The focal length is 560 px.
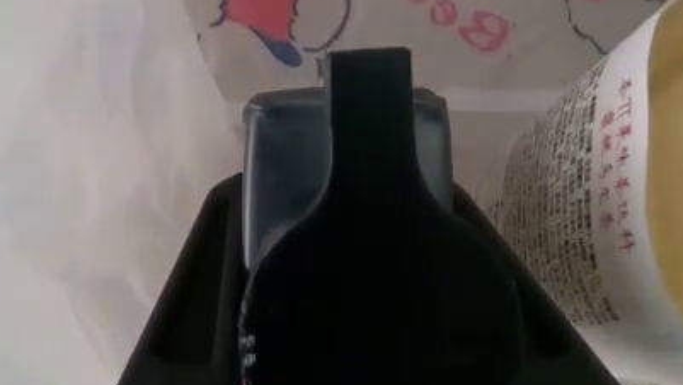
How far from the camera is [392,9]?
0.192 meters

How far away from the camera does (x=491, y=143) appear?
20.3 cm

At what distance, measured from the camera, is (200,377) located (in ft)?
0.246

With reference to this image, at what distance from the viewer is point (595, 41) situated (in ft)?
0.690

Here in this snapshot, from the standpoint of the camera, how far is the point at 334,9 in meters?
0.186

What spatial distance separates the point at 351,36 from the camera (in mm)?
190

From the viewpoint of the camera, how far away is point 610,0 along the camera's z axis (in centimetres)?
20.3

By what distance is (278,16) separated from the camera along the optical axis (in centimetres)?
18.3

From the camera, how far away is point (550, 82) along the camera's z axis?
0.688 ft

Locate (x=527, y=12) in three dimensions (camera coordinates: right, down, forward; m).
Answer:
(0.063, -0.062, 0.202)
